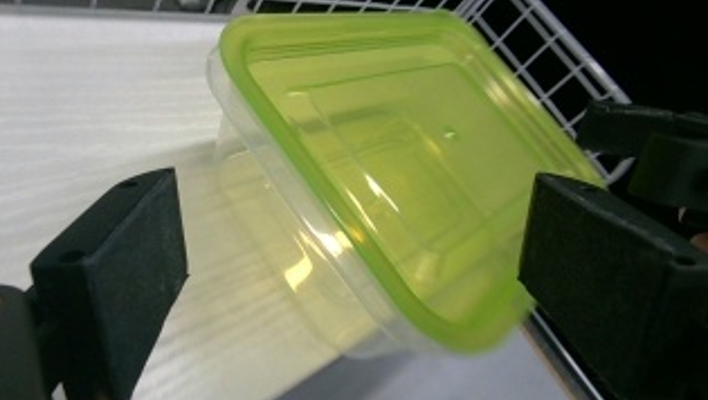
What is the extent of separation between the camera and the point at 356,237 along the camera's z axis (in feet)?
0.751

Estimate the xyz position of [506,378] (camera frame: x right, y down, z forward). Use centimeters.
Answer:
(15.1, 17.8, 48.8)

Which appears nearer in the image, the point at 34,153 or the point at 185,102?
the point at 34,153

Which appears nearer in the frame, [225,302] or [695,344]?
[695,344]

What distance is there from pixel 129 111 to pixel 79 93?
38 mm

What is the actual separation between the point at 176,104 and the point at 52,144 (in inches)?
4.52

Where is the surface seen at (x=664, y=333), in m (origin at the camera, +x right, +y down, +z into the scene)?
(0.049, 0.021, 0.079)

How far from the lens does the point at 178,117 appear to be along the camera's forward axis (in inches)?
16.40

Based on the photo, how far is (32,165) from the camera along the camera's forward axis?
12.53 inches

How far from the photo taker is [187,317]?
32.3 cm

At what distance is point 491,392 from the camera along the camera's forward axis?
46.6cm

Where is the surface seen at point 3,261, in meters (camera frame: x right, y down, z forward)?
(-0.208, 0.037, 0.274)

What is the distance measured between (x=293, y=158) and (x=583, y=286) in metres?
0.170

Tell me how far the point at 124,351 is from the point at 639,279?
0.083 m

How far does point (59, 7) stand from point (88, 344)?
448mm

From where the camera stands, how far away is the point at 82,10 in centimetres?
42.4

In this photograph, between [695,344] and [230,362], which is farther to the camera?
[230,362]

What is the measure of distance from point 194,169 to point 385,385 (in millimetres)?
238

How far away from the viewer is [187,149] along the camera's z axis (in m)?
0.402

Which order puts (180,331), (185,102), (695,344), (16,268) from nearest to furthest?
1. (695,344)
2. (16,268)
3. (180,331)
4. (185,102)

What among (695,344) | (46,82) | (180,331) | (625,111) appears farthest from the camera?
(46,82)

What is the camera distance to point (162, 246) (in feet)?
0.301

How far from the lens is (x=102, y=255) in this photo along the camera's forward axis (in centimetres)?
6.8
